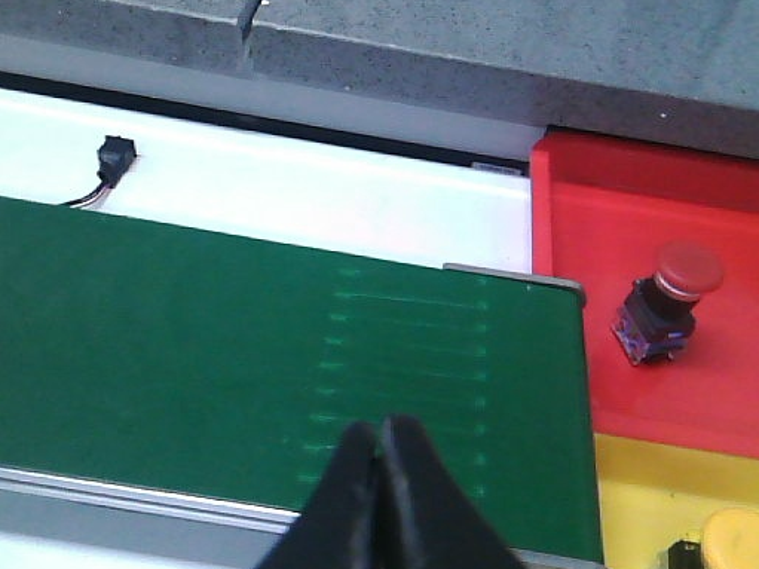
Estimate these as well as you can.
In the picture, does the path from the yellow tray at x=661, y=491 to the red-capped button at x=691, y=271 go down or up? up
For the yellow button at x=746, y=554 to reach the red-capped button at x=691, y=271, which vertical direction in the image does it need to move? up
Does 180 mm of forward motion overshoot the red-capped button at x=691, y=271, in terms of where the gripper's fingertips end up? no
